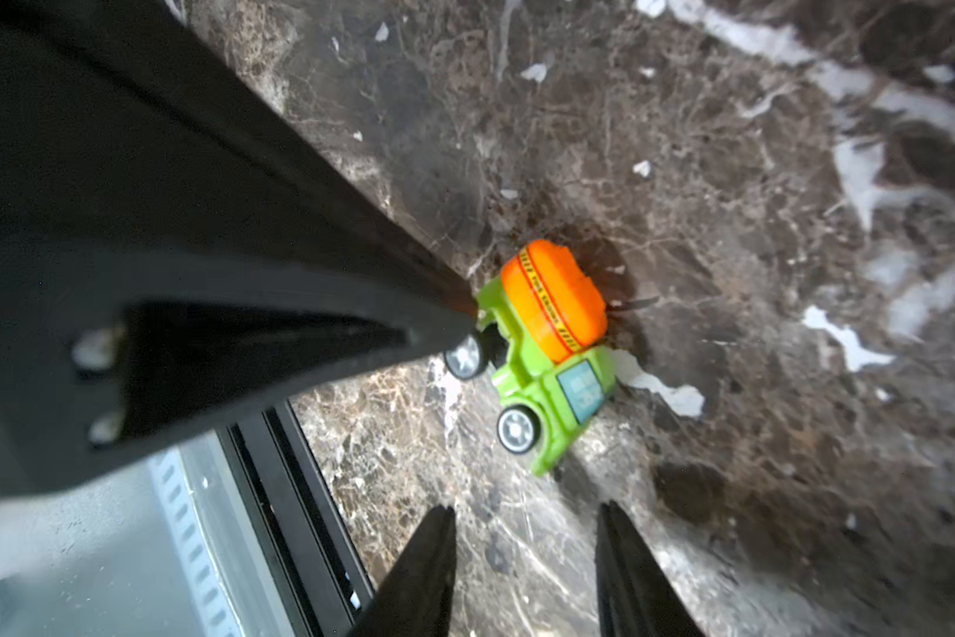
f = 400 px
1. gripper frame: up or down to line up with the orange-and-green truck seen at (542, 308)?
up
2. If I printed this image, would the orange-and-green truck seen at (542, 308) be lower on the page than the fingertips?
no
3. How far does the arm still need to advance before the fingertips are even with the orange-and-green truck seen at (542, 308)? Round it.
approx. 2 cm
